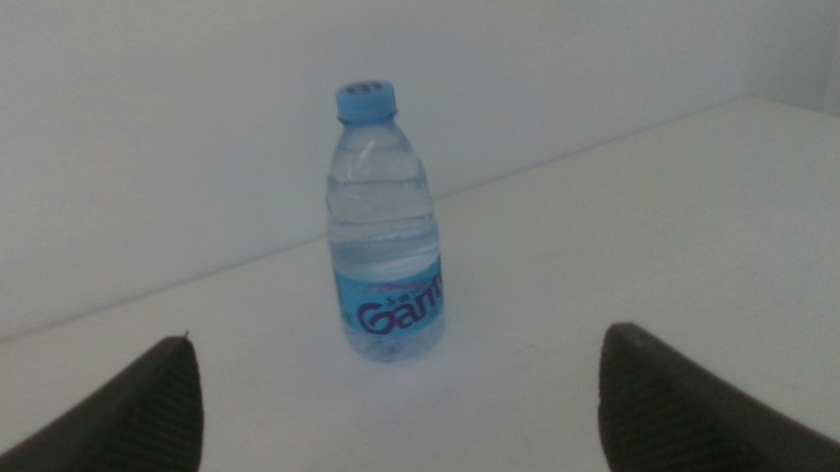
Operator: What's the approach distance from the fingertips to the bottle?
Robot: 9.2 inches
